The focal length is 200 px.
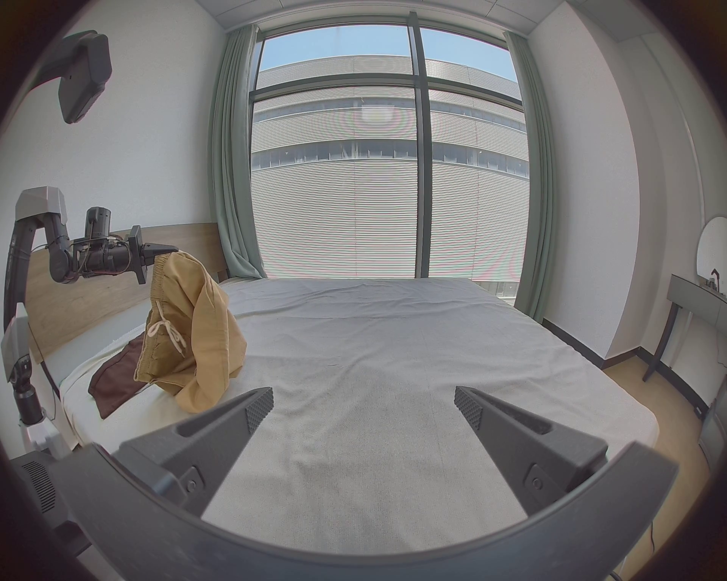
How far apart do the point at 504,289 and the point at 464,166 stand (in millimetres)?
1068

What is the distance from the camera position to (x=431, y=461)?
255 mm

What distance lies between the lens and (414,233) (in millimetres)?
1507

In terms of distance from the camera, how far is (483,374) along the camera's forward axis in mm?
449

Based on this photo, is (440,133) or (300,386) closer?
(300,386)

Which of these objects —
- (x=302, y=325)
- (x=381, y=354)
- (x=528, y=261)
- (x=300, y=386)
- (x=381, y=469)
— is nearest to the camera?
(x=381, y=469)

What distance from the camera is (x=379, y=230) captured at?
149.0 cm

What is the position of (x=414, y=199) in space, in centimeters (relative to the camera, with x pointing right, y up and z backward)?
(40.1, 71.2, -143.0)

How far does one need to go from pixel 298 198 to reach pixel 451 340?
4.627 ft

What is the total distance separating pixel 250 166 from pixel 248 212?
14.98 inches

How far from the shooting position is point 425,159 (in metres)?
1.21

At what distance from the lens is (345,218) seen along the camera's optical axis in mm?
1451

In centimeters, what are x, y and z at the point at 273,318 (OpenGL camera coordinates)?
(-38.5, -12.0, -79.6)

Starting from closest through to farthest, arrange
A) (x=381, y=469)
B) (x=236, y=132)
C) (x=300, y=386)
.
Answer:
(x=381, y=469), (x=300, y=386), (x=236, y=132)

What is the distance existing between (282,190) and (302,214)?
0.26m

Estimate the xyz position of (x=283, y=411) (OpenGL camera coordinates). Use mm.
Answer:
(-174, -263, -369)

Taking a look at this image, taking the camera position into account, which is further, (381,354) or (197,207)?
(197,207)

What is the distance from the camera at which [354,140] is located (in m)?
1.28

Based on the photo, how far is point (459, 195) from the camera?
1299 mm

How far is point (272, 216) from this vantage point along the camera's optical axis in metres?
1.41

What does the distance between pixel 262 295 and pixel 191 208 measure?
93.3 centimetres

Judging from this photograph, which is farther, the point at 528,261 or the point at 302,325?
the point at 528,261

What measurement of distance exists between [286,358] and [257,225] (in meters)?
1.29
